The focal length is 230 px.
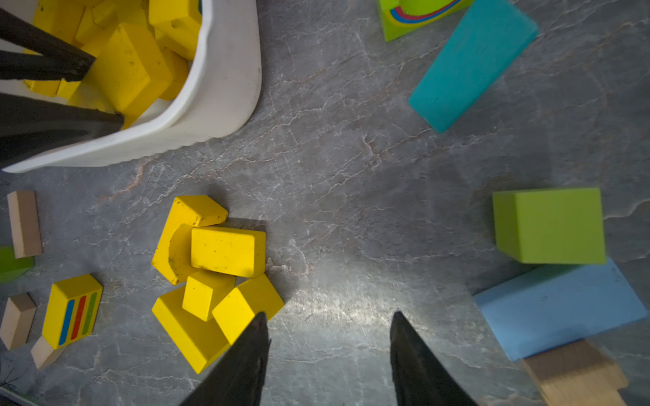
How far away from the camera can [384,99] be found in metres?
0.149

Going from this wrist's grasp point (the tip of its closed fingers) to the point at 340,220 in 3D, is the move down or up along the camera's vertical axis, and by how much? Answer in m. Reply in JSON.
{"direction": "up", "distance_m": 0.036}

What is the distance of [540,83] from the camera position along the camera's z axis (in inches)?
4.86

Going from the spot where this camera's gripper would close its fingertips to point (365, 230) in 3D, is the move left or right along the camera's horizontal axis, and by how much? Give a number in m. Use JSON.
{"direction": "right", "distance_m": 0.026}

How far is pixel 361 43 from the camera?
154 millimetres

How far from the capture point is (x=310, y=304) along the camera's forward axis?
167 millimetres

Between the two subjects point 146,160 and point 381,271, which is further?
point 146,160

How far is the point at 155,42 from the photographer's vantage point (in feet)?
0.523

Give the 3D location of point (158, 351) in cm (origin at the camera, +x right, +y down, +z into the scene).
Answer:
(-16.0, 13.7, 21.8)

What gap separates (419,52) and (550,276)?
0.135m

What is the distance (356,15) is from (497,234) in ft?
0.512

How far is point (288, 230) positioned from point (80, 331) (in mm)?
261

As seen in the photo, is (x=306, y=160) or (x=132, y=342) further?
(x=132, y=342)

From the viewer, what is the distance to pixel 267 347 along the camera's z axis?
97 mm

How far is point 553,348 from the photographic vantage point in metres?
0.112

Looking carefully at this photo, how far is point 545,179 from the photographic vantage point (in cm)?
12.3

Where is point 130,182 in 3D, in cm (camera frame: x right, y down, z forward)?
(-19.5, -1.4, 22.7)

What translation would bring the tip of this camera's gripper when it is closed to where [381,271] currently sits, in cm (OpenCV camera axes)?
(3.6, -0.5, 5.6)

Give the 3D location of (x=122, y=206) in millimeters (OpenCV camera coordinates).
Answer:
(-207, 8, 231)

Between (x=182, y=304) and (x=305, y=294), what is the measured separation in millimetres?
99

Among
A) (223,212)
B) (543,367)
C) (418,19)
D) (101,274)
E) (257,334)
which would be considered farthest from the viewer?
(101,274)

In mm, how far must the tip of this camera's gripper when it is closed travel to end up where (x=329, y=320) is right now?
75

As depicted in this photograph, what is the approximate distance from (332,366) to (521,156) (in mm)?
173

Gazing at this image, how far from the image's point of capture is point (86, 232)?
250 mm

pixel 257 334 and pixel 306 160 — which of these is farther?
pixel 306 160

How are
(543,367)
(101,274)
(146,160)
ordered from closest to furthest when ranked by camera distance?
(543,367) < (146,160) < (101,274)
